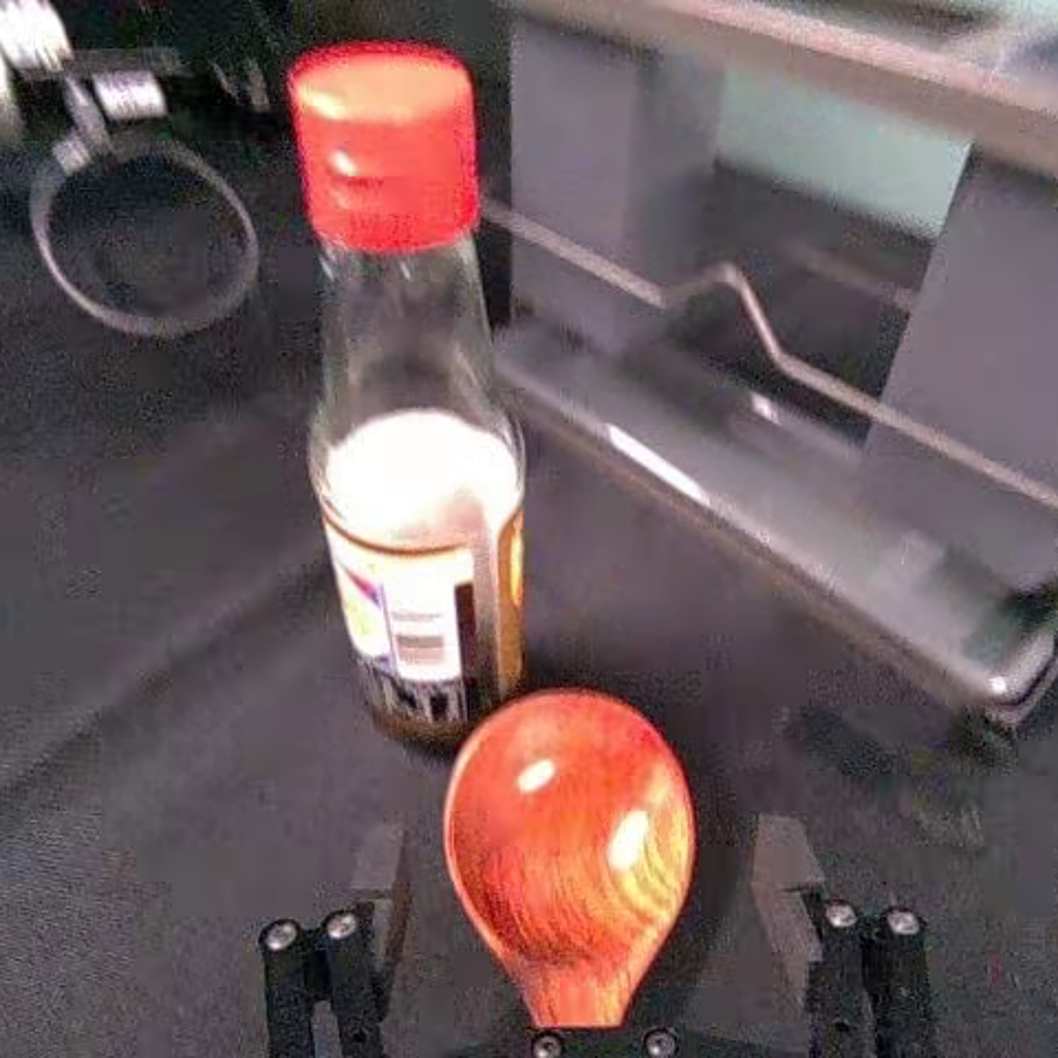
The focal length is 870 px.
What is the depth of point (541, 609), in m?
0.288
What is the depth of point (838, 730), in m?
0.257
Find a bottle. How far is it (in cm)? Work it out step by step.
Location: (415, 441)
Edges: (320, 404), (493, 383)
Apparent size = sqrt((493 - 320)^2 + (404 - 383)^2) = 174 px
Physical size ≈ 3.6 cm
Depth = focal length * physical size / apparent size = 870 * 3.6 / 174 = 18.0 cm
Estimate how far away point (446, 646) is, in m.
0.211
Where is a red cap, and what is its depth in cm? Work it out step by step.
Location: (384, 115)
Edges: (301, 151), (473, 141)
Apparent size = sqrt((473 - 301)^2 + (151 - 141)^2) = 172 px
Physical size ≈ 2.8 cm
Depth = focal length * physical size / apparent size = 870 * 2.8 / 172 = 14.2 cm
